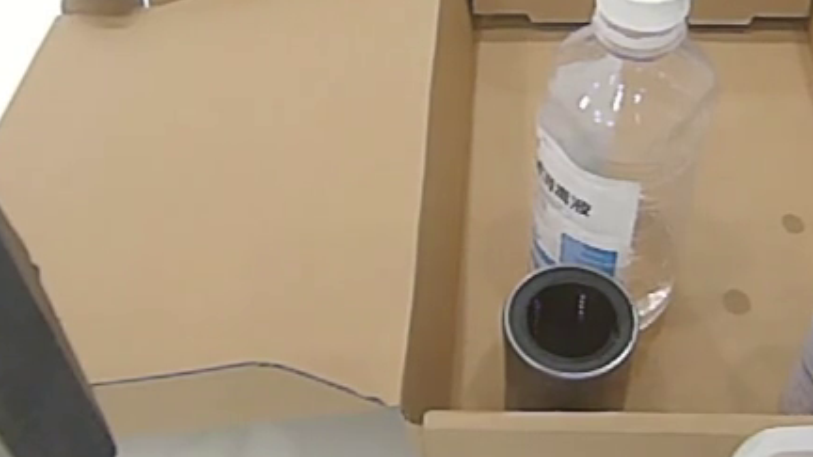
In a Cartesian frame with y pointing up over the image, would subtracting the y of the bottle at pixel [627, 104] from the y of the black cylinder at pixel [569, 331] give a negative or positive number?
negative
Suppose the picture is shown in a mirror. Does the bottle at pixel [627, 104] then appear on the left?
yes
